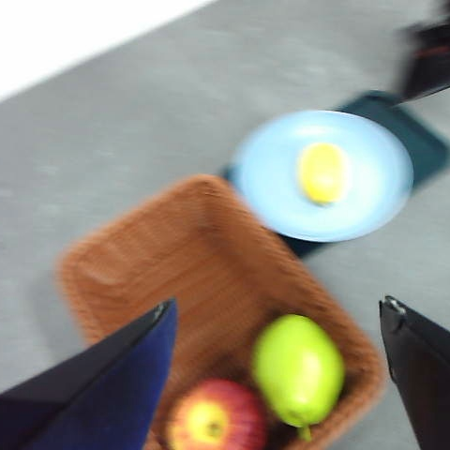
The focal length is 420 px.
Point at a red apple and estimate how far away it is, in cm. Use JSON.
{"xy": [219, 416], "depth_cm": 5.8}
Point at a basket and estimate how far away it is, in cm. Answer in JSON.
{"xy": [192, 247], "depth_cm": 49.2}
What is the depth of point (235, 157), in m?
0.577
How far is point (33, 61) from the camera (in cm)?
66.3
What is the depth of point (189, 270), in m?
0.476
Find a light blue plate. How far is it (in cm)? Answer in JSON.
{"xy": [265, 164], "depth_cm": 55.2}
